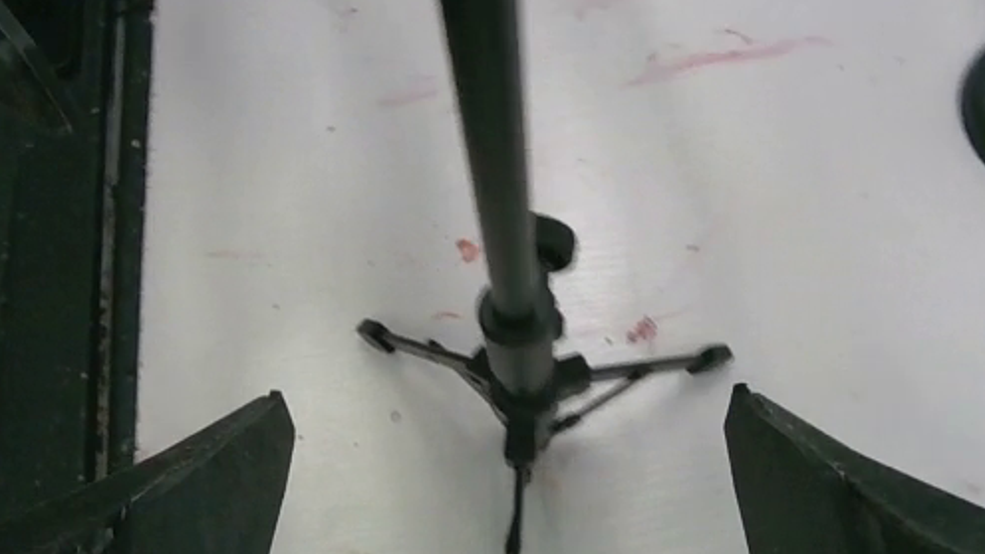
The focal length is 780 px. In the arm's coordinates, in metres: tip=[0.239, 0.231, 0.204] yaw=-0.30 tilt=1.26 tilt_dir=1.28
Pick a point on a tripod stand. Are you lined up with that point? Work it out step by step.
Tripod stand: at (519, 376)
Where the gripper would land if lowered straight down: (531, 534)
Gap right in the image ≈ 0.000 m
Gap up in the image ≈ 0.026 m
Image right, in the arm's axes = (cos(yaw), sin(yaw)) = (cos(-0.30), sin(-0.30)) = (0.955, -0.296)
Image up, in the arm's axes = (-sin(yaw), cos(yaw)) = (0.296, 0.955)
Move = gap right * image right + gap up * image up = 0.000 * (0.955, -0.296) + 0.026 * (0.296, 0.955) = (0.008, 0.025) m
Target = tip + move = (0.239, 0.231) + (0.008, 0.025) = (0.247, 0.256) m
Length of the move = sqrt(0.008^2 + 0.025^2) = 0.026 m
Lined up (within 0.02 m)? 0.026 >= 0.02, so no
